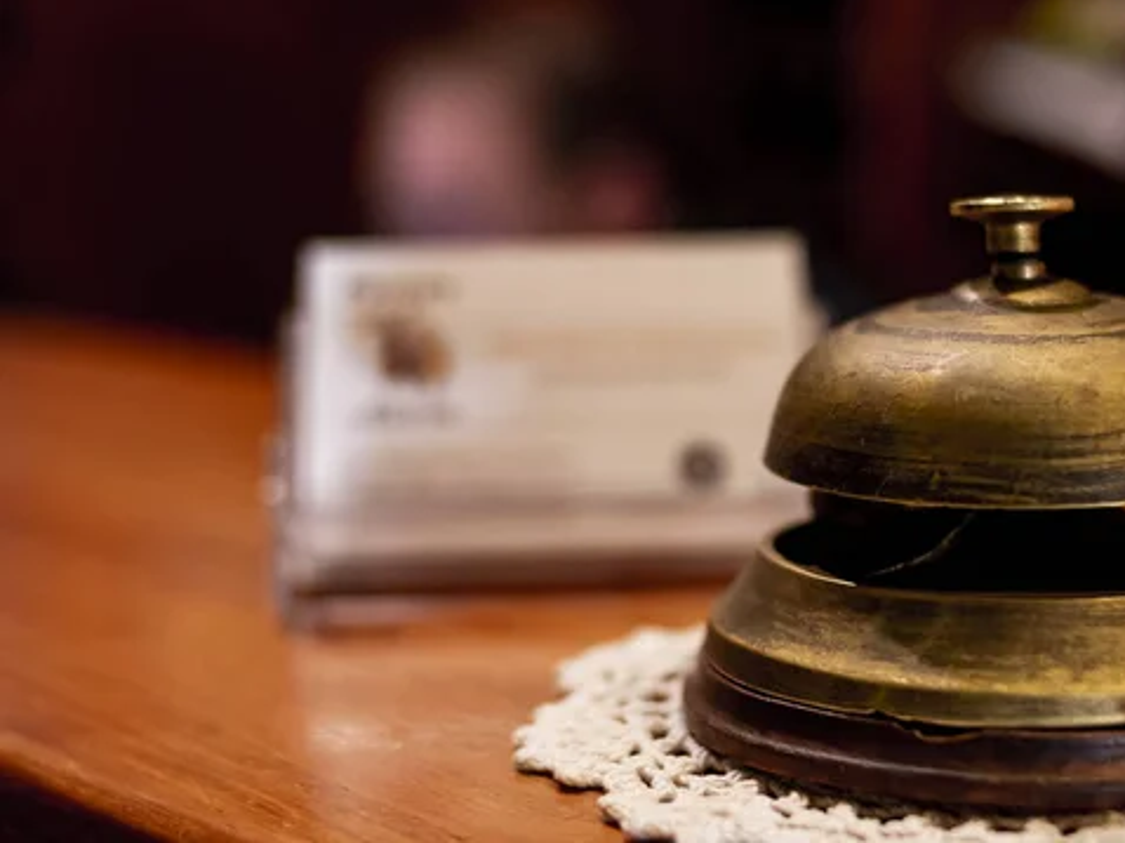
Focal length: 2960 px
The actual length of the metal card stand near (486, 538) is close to 9.2 cm.
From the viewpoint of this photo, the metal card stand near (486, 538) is 51.6 cm away.
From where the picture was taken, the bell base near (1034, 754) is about 34.9 cm away.
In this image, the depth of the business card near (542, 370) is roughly 52.0 cm.
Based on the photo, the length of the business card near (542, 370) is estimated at 9.0 cm.
